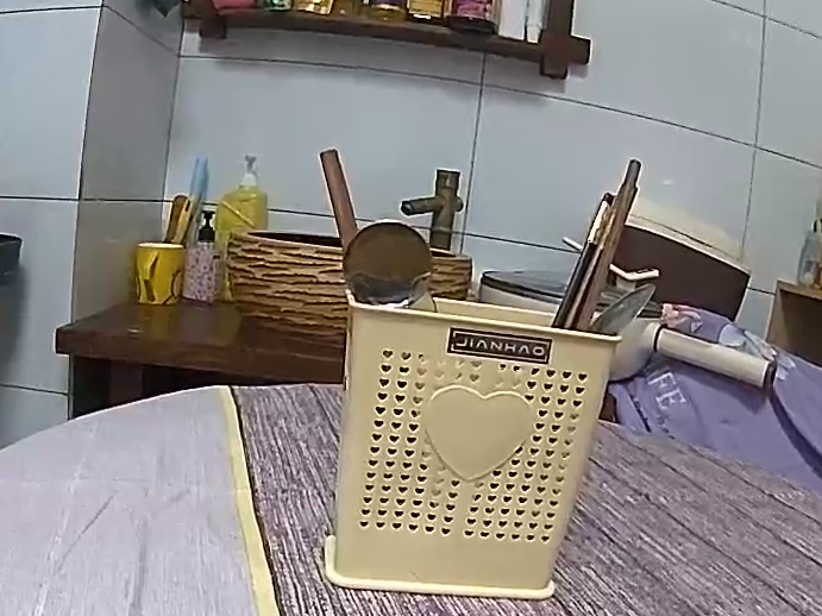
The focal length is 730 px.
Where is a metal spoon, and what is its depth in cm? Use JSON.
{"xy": [389, 262], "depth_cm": 37.5}
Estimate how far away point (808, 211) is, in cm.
131.0
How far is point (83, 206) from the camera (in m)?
1.046
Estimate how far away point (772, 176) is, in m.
1.299
